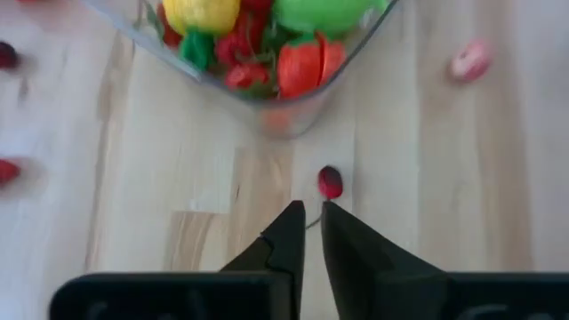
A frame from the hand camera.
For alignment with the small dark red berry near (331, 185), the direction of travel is right.
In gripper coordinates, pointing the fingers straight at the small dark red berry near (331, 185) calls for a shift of 0.019 meters right and 0.025 meters down.
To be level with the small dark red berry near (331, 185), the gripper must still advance 0.080 meters.
